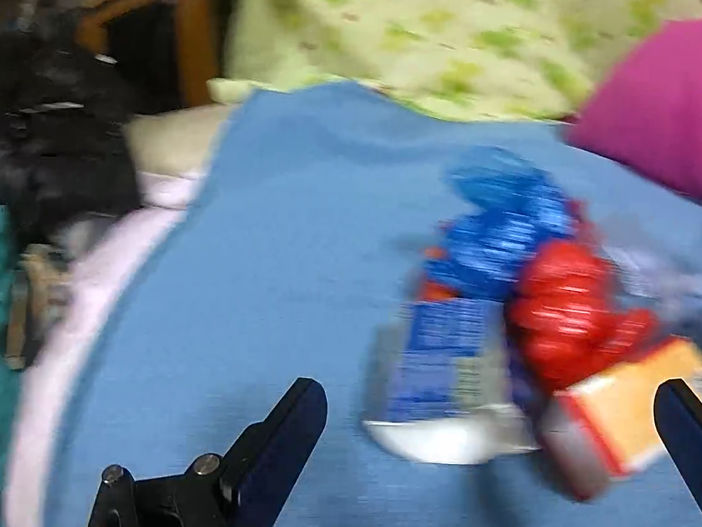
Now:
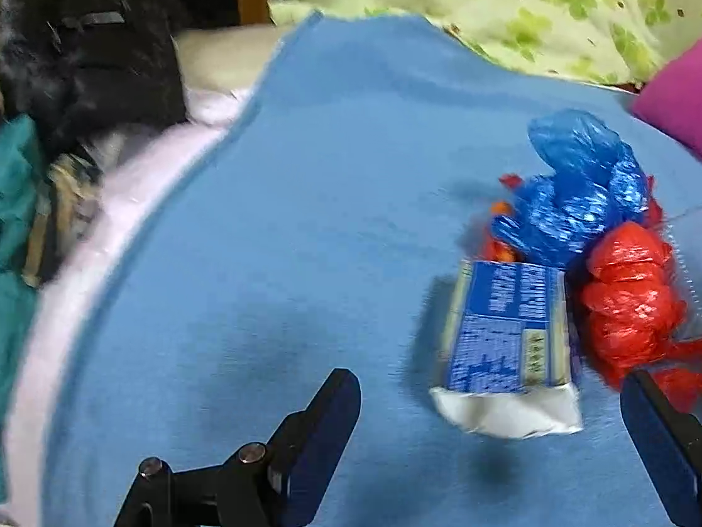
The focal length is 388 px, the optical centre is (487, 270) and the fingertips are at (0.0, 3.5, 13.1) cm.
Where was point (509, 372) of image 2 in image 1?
[446, 399]
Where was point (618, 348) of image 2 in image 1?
[550, 364]
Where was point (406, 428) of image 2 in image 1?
[361, 465]
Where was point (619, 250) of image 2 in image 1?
[541, 271]
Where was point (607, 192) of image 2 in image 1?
[527, 218]
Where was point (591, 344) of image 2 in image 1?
[528, 365]
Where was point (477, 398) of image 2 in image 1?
[418, 427]
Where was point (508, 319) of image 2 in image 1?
[441, 351]
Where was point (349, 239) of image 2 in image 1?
[298, 303]
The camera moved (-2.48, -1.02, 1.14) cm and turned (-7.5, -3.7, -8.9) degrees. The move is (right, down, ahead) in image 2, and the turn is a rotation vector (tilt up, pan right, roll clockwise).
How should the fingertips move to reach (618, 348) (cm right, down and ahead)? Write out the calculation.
Match in image 1: (550, 364)
Lens distortion: too large to triangulate
Estimated depth: about 18.8 cm
Right of the camera: about 6.7 cm
Down from the camera: about 4.0 cm
Offset = (right, down, depth) - fingertips = (6.7, 4.0, 18.8) - (0.0, 3.5, 13.1) = (6.7, 0.5, 5.7) cm
Between the fingers? no
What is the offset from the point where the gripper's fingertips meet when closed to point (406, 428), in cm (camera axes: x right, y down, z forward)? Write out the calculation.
Match in image 1: (361, 465)
Lens distortion: too large to triangulate
Estimated depth: about 17.6 cm
Right of the camera: about -3.9 cm
Down from the camera: about 7.7 cm
Offset = (right, down, depth) - fingertips = (-3.9, 7.7, 17.6) - (0.0, 3.5, 13.1) = (-3.9, 4.2, 4.5) cm
Between the fingers? no
